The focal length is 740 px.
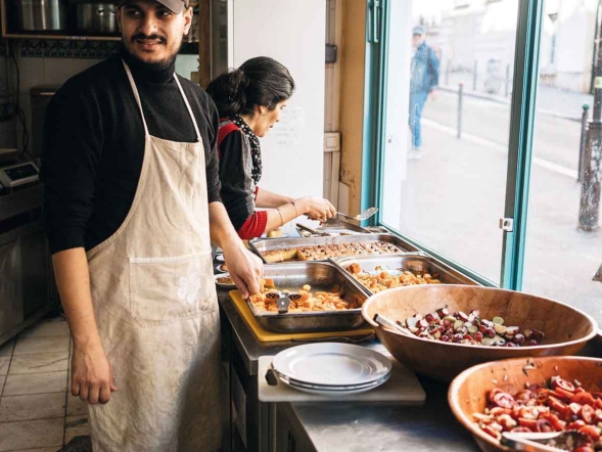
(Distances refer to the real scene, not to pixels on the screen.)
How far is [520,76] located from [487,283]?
752 millimetres

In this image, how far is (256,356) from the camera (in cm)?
193

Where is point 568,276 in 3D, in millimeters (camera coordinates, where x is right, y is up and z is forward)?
(896, -169, 2475)

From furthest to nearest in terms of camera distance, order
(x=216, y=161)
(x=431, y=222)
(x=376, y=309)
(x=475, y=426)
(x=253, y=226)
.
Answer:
(x=431, y=222)
(x=253, y=226)
(x=216, y=161)
(x=376, y=309)
(x=475, y=426)

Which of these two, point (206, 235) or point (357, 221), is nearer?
point (206, 235)

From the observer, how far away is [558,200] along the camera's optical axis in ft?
8.23

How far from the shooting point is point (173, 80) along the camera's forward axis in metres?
2.19

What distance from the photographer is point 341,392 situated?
1620 millimetres

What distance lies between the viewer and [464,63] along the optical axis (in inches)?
129

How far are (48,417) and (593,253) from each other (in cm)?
280

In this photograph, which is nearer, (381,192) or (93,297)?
(93,297)

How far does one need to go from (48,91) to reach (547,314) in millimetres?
4913

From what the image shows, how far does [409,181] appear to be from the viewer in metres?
4.07

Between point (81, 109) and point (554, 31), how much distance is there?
156 centimetres

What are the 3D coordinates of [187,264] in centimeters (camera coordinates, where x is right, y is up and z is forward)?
(-33, -11, 213)

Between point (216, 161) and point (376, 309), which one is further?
point (216, 161)

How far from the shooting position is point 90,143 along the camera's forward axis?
1.95 meters

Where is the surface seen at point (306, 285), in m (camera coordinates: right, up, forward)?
(0.02, -0.21, 2.57)

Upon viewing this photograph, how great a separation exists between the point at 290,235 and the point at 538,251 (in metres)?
1.22

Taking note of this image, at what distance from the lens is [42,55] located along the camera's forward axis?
6.06 meters

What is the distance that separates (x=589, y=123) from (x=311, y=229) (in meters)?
1.45

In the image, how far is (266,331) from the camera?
6.83ft

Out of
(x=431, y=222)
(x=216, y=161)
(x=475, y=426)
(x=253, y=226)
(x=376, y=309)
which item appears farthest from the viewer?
(x=431, y=222)
